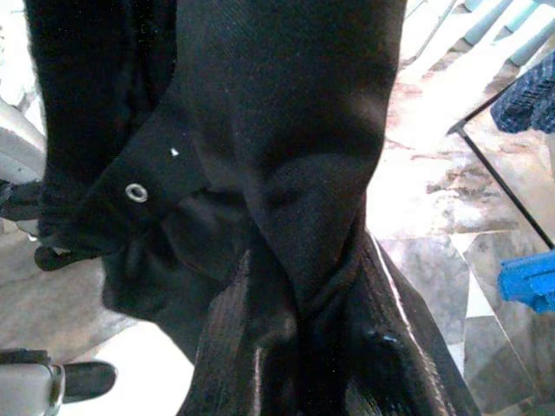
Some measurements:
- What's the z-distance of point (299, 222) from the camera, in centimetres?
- Around 6 cm.
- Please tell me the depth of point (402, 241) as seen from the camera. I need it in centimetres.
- About 95 cm.
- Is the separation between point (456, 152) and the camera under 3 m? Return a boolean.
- True
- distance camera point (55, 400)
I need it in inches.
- The camera is 16 in from point (55, 400).
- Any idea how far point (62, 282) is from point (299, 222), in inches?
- About 31 in.
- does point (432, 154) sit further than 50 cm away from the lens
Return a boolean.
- True
